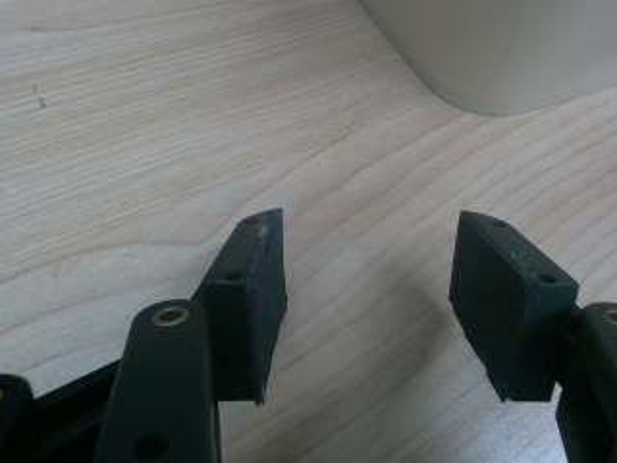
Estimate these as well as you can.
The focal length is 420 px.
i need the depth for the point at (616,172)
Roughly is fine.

approximately 136mm

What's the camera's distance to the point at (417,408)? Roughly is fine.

approximately 99mm

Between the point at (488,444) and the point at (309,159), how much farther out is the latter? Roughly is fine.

approximately 38mm

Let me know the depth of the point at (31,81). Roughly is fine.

approximately 144mm

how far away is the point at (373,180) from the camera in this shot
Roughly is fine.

approximately 131mm

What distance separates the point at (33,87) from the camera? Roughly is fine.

approximately 143mm

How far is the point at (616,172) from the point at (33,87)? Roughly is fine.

approximately 198mm

